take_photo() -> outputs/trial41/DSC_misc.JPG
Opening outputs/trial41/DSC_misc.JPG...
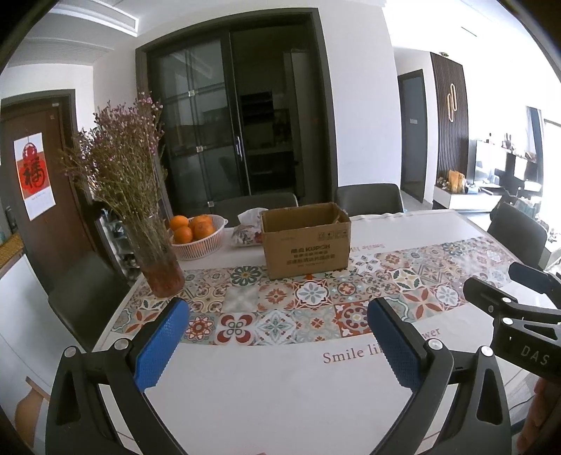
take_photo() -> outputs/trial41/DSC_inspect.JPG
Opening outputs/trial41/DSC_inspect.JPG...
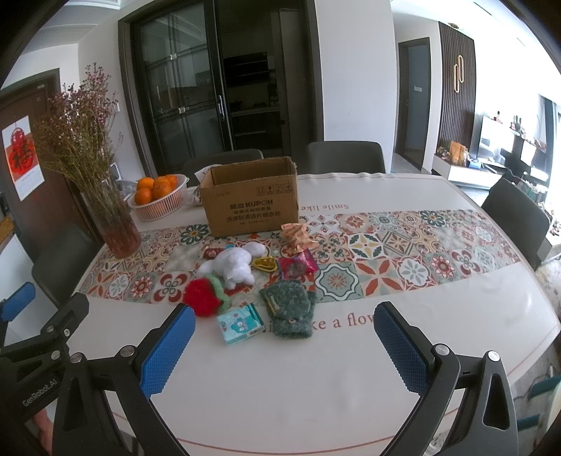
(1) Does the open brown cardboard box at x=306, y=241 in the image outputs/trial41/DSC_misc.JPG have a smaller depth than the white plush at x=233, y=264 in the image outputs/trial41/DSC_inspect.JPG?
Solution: no
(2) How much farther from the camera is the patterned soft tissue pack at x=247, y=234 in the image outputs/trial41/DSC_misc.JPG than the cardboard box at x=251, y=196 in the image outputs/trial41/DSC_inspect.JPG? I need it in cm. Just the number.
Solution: 26.3
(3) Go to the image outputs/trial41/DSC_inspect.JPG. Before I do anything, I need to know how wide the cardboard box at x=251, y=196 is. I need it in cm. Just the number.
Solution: 22.9
